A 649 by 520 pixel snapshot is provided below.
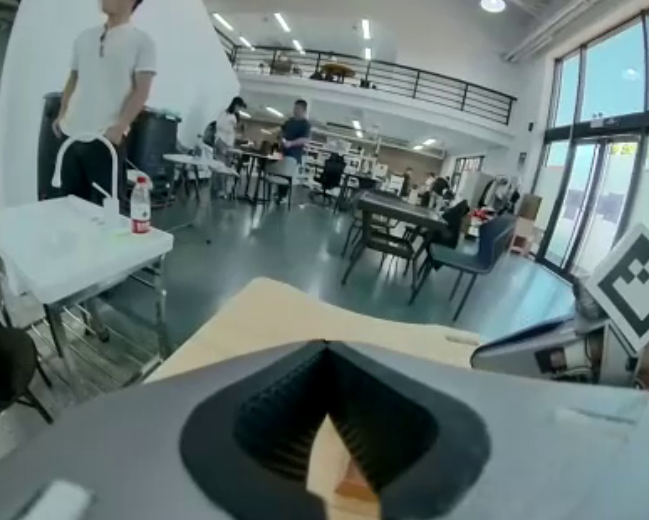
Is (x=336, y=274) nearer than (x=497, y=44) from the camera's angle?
Yes

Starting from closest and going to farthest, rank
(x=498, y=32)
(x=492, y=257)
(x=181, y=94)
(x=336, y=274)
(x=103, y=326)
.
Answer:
1. (x=103, y=326)
2. (x=492, y=257)
3. (x=336, y=274)
4. (x=181, y=94)
5. (x=498, y=32)

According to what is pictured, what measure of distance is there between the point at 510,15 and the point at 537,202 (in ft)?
14.404

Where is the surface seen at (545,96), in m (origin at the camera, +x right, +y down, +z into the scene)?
(4.711, -3.223, 3.590)

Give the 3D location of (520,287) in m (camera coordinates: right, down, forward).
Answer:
(2.407, 0.416, 2.713)

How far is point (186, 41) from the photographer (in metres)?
2.252

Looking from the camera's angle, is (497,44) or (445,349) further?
(497,44)

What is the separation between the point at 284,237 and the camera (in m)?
2.573

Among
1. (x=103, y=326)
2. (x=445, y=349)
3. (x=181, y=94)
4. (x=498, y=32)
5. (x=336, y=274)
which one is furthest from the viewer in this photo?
(x=498, y=32)

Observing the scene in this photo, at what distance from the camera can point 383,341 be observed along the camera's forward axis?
2.189ft

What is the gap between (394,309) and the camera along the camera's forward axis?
69.28 inches

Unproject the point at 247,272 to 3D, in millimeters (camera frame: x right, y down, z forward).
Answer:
(-542, 96, 1760)

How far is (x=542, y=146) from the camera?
157.27 inches

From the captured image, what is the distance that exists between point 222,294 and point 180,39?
10.312ft

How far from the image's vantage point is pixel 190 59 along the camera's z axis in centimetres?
246.5

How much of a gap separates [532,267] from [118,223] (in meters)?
5.283

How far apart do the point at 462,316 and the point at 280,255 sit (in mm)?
1537

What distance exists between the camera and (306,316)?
69.8 cm

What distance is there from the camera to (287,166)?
3193mm

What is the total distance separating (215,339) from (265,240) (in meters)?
1.901

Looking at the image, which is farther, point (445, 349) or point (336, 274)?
point (336, 274)

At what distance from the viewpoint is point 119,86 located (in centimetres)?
75.2

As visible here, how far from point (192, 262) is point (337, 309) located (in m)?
1.329
